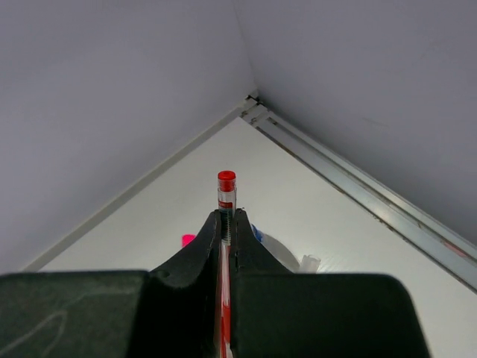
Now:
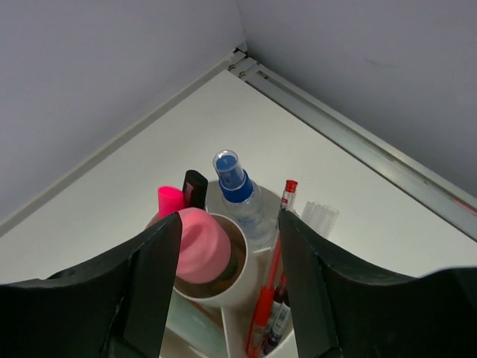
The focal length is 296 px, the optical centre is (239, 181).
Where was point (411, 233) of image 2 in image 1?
[404, 273]
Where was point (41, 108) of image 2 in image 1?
[79, 157]
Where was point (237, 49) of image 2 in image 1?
[249, 96]
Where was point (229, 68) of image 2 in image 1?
[242, 115]
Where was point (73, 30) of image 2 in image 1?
[109, 93]
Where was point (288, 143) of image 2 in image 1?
[294, 187]
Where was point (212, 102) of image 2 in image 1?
[226, 147]
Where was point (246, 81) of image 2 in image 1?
[257, 127]
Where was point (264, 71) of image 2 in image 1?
[273, 117]
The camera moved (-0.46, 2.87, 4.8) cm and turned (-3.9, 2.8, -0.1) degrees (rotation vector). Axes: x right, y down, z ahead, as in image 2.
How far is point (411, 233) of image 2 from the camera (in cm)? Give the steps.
In image 1: (404, 273)
Lens distortion: small
Corrected for the turn = (404, 273) rotated by (3.9, -2.8, 0.1) degrees = (383, 250)
Shift in x = 383 - 411 = -28 px
Pixels from centre = 383 - 239 = 144 px
Depth = (focal length * move right - pixels from centre * move ahead) / shift = (296 * (-0.46) - 144 * 4.8) / (-28) = (-136.16 - 691.2) / (-28) = -827.36 / (-28) = 29.5 cm
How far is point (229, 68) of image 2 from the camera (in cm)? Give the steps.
In image 1: (242, 115)
Lens distortion: small
Corrected for the turn = (242, 115) rotated by (3.9, -2.8, 0.1) degrees = (228, 93)
Shift in y = 93 - 68 = 25 px
Pixels from centre = 93 - 181 = -88 px
Depth = (focal length * move down - pixels from centre * move ahead) / shift = (296 * 2.87 - (-88) * 4.8) / 25 = (849.52 - (-422.4)) / 25 = 1271.92 / 25 = 50.9 cm
